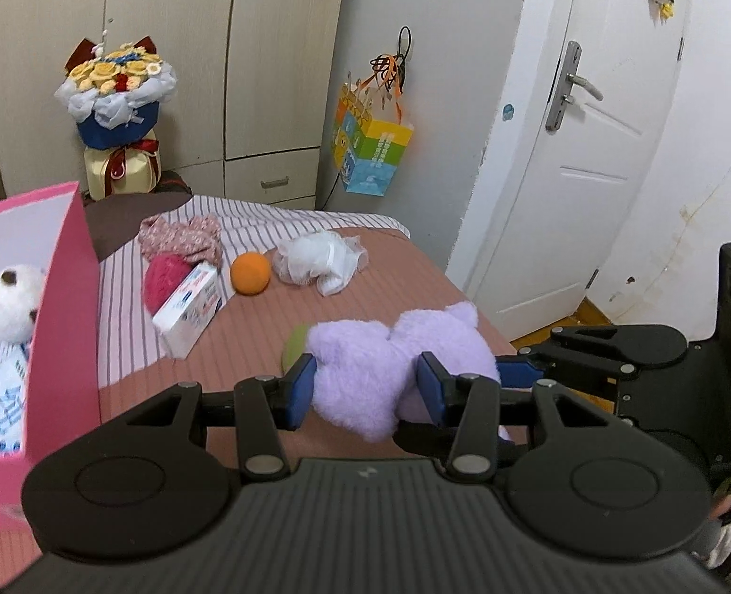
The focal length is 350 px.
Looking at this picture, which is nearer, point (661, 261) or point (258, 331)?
point (258, 331)

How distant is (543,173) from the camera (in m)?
0.72

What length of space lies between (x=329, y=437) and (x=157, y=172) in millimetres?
749

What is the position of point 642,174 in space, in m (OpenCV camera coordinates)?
(1.069, -0.454, 0.984)

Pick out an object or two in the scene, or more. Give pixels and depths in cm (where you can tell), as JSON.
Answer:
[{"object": "white crumpled cloth", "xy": [321, 262], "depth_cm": 33.6}, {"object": "green ball", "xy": [295, 348]}, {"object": "flowery cloth", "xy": [182, 236], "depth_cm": 29.3}, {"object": "pink box", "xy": [64, 319], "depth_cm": 17.6}, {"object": "bed", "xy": [400, 272], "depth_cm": 41.7}, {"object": "purple plush toy", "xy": [385, 367], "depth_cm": 14.9}]

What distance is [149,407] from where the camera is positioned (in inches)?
2.93

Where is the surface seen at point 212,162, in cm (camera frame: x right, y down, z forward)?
(-46.0, -39.9, 93.2)

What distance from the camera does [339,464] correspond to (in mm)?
60

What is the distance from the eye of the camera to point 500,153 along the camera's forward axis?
630mm

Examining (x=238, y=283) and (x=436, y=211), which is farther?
(x=436, y=211)

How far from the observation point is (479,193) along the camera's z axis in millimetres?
679

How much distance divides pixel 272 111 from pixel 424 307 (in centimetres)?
87.7

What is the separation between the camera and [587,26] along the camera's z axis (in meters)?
0.48

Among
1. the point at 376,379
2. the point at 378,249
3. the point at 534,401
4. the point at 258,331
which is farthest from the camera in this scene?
the point at 378,249

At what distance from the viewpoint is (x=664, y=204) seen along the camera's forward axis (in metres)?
0.98

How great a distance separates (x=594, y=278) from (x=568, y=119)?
0.96 m

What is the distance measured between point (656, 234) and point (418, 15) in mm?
1204

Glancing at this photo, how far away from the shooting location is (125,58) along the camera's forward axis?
0.46 meters
